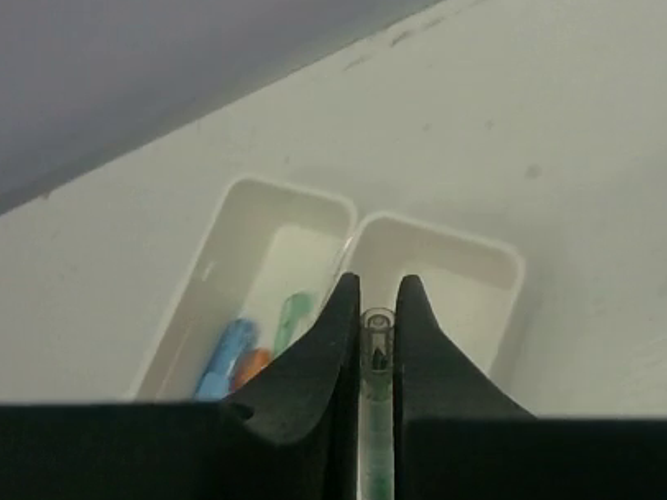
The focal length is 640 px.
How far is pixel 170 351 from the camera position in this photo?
399 millimetres

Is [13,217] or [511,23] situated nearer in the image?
[511,23]

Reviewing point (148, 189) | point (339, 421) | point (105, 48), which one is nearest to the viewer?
point (339, 421)

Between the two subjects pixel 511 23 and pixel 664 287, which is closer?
pixel 664 287

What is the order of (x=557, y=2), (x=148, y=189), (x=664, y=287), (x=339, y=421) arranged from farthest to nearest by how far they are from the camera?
(x=148, y=189), (x=557, y=2), (x=664, y=287), (x=339, y=421)

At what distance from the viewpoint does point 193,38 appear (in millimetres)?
491

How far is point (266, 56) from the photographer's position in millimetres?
517

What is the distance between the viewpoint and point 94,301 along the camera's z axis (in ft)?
1.668

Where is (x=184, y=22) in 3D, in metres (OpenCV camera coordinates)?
(-0.107, -0.167, 0.475)

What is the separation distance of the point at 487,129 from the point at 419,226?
10.8 cm

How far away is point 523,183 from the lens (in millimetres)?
386

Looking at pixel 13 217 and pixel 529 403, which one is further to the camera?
pixel 13 217

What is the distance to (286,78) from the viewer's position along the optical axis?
0.499 meters

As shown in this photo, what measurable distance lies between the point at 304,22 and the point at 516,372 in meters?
0.310

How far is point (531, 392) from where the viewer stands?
0.347m

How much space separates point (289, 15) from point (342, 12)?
0.134 ft

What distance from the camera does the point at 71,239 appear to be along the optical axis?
1.778 feet

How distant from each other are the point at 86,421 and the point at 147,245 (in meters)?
0.485

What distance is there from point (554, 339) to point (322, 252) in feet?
0.523

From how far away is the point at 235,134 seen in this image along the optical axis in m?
0.503

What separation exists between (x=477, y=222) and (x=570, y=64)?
122 millimetres

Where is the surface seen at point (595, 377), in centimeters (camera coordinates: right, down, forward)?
(14.1, 6.9, 33.4)

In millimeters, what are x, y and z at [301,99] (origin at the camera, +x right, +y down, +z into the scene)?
(-23, -114, 486)
